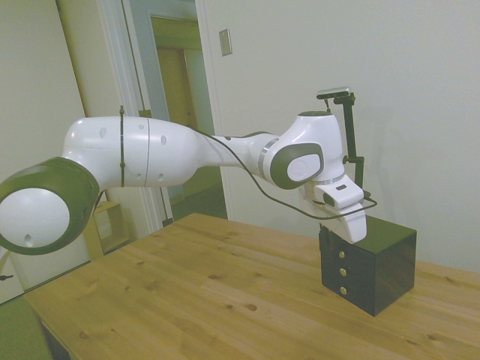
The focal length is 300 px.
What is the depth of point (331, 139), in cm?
55.5
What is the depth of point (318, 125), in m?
0.545
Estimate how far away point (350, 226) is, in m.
0.557
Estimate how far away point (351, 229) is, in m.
0.558
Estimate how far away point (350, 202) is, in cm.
55.4
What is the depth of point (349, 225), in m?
0.556
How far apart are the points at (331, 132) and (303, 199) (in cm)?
21.5
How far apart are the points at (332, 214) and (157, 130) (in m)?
0.389
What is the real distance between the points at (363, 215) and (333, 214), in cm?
6.4
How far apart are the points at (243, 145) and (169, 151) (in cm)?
21.9
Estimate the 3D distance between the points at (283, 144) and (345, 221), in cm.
18.8
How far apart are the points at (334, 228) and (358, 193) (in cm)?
10.1
